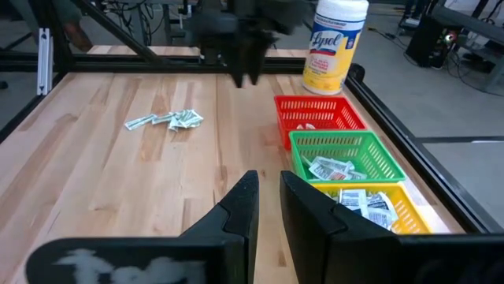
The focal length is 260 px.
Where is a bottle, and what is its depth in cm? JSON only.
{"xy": [340, 14], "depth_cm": 52.7}
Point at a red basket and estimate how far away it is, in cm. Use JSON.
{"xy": [327, 113], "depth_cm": 54.5}
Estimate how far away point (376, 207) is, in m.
0.32
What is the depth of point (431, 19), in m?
3.08
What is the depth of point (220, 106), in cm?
57.2
